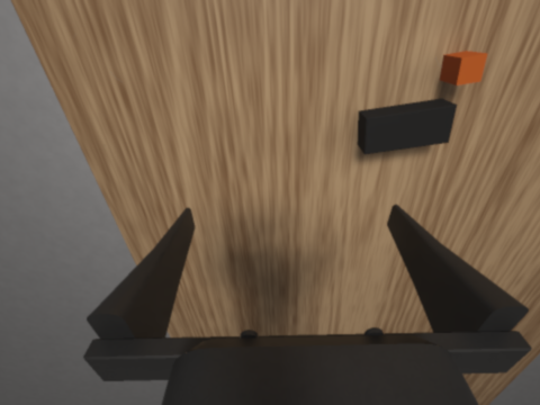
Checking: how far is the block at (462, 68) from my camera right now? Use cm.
I'd estimate 20 cm.

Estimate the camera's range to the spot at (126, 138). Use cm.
26 cm or so.

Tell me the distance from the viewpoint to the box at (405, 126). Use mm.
Depth: 224 mm.

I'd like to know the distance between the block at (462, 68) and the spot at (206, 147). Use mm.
Straight line: 224 mm.

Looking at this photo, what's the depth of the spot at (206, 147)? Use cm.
About 26 cm from the camera.

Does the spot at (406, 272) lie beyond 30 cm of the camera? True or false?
True.

